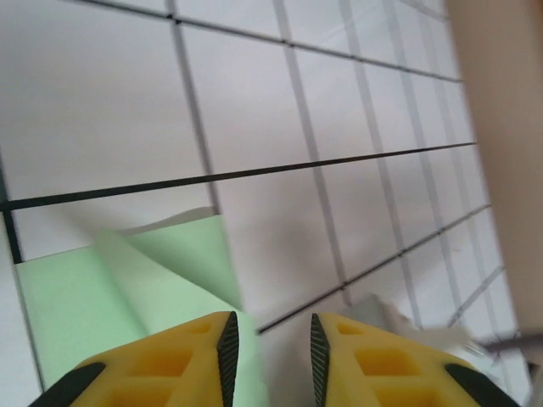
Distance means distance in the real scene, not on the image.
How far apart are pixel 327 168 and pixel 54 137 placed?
19.1 centimetres

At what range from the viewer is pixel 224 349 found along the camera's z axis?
76 millimetres

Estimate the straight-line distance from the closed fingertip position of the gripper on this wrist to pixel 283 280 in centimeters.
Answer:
13.7

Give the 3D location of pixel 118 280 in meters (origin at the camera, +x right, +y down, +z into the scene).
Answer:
(-0.073, 0.036, 0.161)

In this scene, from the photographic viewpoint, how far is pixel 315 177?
26.5 cm

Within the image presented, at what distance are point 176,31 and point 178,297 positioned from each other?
15.7cm

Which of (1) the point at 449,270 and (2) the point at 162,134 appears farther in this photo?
(1) the point at 449,270

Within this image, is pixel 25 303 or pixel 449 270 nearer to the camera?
pixel 25 303

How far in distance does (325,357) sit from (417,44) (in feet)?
1.555

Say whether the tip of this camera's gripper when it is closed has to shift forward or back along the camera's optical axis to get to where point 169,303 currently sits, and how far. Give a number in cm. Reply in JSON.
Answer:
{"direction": "forward", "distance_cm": 8.2}

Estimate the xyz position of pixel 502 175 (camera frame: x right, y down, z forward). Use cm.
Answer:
(40.1, -5.1, 57.2)

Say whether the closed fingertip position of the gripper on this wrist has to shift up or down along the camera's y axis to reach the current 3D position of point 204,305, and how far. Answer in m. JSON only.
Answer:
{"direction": "down", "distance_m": 0.022}

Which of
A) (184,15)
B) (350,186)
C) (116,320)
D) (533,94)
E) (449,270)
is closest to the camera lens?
(116,320)

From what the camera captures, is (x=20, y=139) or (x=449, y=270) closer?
(x=20, y=139)

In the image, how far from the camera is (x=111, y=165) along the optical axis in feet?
0.548

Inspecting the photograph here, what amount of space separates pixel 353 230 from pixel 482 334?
11.62 inches

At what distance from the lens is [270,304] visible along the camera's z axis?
218mm

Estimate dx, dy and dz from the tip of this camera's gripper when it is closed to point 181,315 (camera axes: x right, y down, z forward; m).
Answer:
(-0.049, 0.025, 0.085)

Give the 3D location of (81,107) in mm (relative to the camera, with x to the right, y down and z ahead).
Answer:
(-92, -48, 162)

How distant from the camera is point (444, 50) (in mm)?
501

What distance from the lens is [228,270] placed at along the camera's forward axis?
7.96 inches

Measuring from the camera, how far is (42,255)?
14.3 centimetres

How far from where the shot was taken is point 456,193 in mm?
450

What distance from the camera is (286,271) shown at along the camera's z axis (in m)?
0.231

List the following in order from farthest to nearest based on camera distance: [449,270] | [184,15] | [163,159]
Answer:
[449,270]
[184,15]
[163,159]

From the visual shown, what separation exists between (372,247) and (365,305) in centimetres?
13.1

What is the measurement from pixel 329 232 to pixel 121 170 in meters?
0.162
